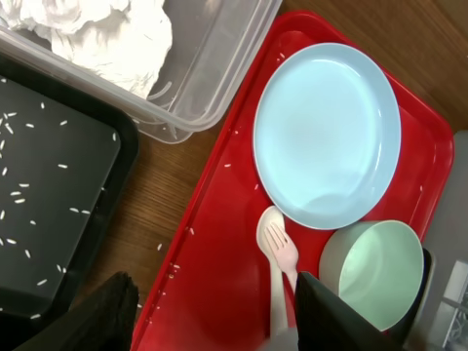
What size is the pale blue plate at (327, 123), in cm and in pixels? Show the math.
True size ≈ 18.6 cm
Edges: (327, 44), (327, 228)
Apparent size = 228 - 44 = 184 px
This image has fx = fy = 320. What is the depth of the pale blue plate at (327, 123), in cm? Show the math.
Distance = focal length · true size / apparent size = 320 · 18.6 / 184 = 32.3 cm
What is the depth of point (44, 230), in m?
0.246
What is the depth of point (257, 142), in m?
0.304
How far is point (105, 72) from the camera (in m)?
0.237
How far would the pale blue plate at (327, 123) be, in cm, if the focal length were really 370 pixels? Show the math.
Distance = focal length · true size / apparent size = 370 · 18.6 / 184 = 37.4 cm
